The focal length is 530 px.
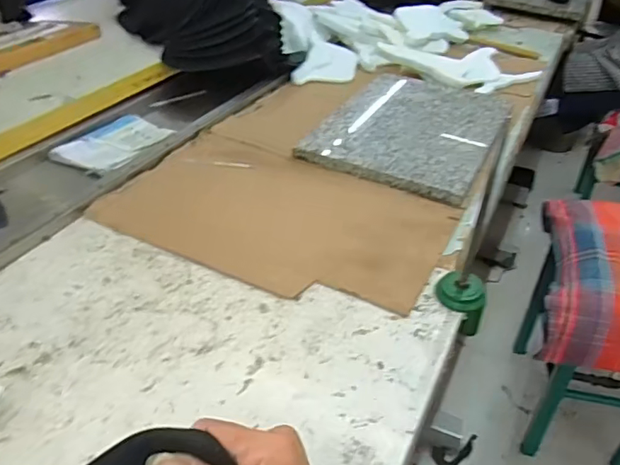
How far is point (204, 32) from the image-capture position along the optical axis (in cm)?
108.0

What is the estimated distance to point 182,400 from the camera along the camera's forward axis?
0.531m

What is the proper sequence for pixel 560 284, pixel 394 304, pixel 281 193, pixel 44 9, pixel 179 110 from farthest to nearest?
pixel 44 9
pixel 179 110
pixel 560 284
pixel 281 193
pixel 394 304

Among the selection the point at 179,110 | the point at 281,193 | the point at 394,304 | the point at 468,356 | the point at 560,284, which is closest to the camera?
the point at 394,304

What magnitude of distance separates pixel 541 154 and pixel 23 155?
1965 mm

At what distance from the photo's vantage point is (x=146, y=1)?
114.4 cm

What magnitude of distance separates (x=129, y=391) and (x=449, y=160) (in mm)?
571

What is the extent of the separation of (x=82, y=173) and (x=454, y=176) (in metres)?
0.578

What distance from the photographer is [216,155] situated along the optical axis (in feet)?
2.876

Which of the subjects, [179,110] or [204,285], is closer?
[204,285]

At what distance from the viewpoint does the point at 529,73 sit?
3.721 feet

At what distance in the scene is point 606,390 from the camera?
3.571 ft

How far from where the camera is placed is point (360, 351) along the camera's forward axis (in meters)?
0.576

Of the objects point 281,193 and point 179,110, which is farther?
point 179,110

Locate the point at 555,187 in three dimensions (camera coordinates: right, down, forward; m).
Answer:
(0.955, -0.173, 1.963)

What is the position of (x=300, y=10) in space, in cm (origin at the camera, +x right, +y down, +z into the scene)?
(-2.2, -54.5, 128.8)

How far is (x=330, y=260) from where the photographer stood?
691 mm

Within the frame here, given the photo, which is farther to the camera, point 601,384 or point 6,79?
point 601,384

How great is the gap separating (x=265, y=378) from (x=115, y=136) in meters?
0.559

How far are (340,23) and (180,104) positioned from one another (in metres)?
0.470

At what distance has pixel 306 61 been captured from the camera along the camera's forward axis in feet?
3.752

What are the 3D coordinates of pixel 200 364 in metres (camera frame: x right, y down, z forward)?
(-0.113, 0.138, 0.563)

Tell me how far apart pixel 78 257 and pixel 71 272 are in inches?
1.01
